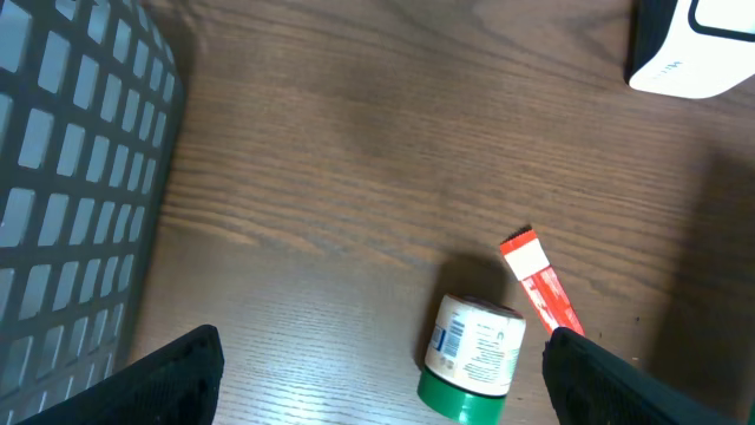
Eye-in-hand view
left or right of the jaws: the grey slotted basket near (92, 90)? left
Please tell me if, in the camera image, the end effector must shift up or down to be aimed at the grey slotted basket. up
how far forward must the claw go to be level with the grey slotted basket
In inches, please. around 5.5 inches
